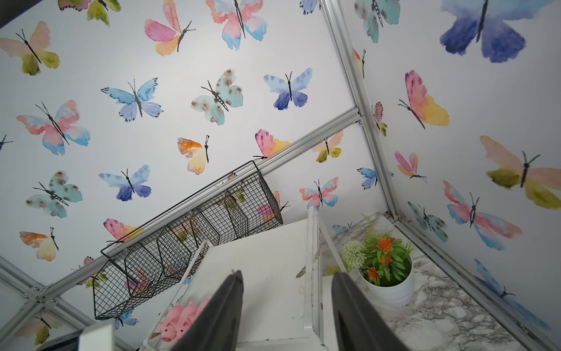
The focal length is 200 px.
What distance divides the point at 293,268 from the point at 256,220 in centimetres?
38.0

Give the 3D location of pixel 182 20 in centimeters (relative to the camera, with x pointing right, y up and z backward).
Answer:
(-24.3, 35.1, -47.8)

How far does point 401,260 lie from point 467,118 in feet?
0.963

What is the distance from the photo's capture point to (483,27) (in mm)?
253

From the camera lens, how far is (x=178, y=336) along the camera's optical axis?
0.301 metres

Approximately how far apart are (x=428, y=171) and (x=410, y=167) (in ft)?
0.185

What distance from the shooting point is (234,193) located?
0.634 m

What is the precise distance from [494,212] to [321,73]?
0.482 metres

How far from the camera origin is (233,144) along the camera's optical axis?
1.958 ft

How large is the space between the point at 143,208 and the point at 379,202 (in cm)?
82.2

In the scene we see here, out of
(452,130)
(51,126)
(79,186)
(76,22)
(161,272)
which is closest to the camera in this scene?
(452,130)

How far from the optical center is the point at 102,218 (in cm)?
61.6

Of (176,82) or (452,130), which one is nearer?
(452,130)

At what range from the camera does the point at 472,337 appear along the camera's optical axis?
404 mm

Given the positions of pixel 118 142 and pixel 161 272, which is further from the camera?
pixel 161 272

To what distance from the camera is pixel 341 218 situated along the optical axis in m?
0.745

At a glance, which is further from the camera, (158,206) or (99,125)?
(158,206)

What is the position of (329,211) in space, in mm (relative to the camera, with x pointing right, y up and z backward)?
(177, -126, -725)

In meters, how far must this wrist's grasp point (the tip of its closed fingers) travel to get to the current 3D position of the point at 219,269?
0.361

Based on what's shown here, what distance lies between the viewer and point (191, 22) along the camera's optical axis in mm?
482

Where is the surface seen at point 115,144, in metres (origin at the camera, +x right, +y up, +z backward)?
(-0.474, 0.078, -0.556)

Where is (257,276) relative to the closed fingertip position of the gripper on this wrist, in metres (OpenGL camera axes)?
(-0.044, -0.116, -0.246)

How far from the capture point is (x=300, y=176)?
663 millimetres

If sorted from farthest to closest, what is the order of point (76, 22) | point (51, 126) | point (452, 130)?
1. point (51, 126)
2. point (76, 22)
3. point (452, 130)

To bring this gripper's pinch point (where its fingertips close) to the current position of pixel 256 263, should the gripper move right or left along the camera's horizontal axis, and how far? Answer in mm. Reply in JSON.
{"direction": "left", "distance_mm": 48}

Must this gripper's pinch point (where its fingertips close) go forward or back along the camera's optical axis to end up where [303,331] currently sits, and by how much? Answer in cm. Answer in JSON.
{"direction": "forward", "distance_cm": 14.5}

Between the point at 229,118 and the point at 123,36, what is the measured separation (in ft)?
0.982
